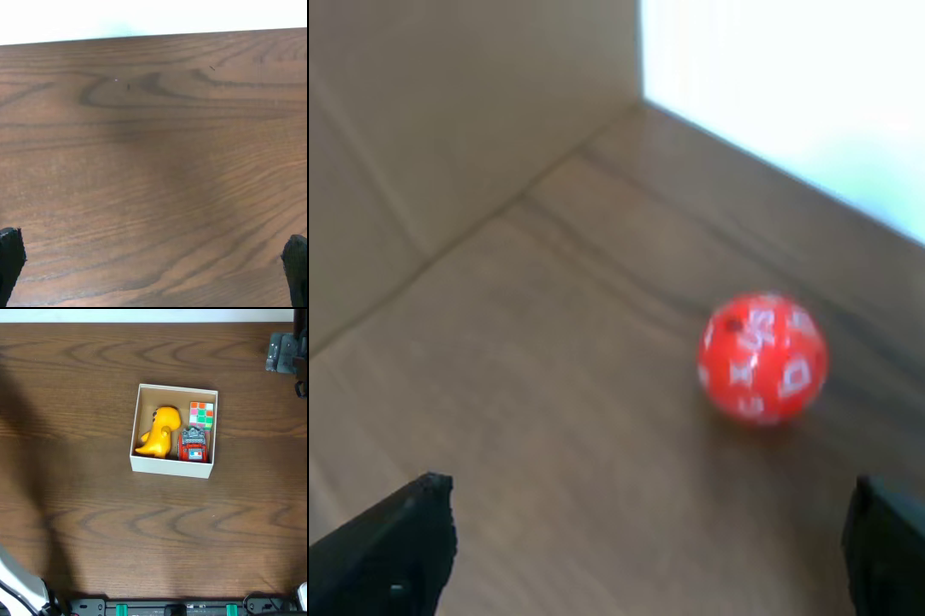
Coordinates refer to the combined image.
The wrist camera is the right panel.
I'm about to grab the die at (x=763, y=360). How wide is it?
about 6.2 centimeters
